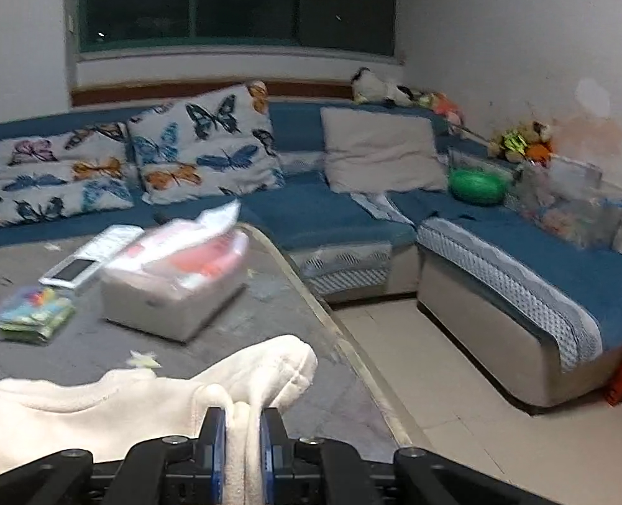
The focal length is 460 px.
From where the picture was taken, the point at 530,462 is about 1.07m away.
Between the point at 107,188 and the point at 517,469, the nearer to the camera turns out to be the point at 517,469.
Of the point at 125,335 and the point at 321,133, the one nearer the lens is the point at 125,335.
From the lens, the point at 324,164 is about 2.16m away.
